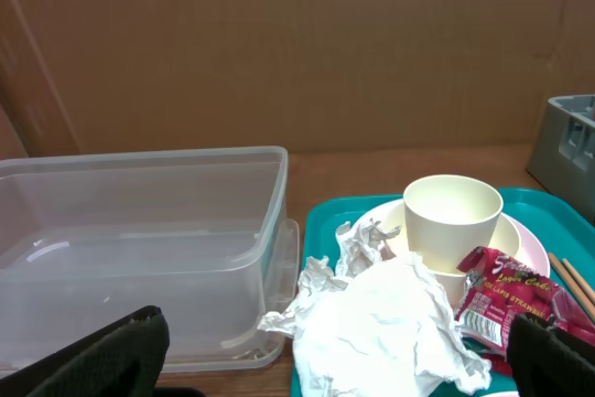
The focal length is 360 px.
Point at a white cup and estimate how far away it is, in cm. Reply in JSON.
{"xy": [454, 203], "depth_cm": 30.4}
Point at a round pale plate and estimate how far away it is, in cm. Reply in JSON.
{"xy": [388, 213], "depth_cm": 40.2}
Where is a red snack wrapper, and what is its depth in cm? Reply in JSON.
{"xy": [508, 291], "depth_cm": 25.8}
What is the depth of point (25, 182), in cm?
37.4
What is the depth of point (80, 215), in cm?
40.9
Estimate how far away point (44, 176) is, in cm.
37.5
